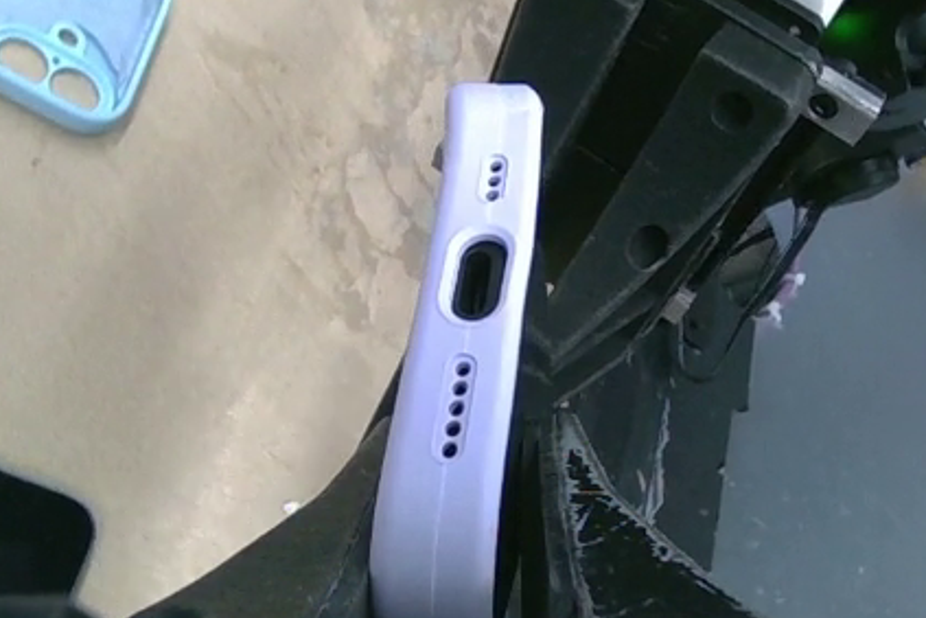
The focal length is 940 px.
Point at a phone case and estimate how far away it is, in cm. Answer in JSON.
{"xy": [452, 417], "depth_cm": 9.5}
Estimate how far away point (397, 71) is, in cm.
42.0
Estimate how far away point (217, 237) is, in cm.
33.1
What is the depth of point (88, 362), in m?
0.286
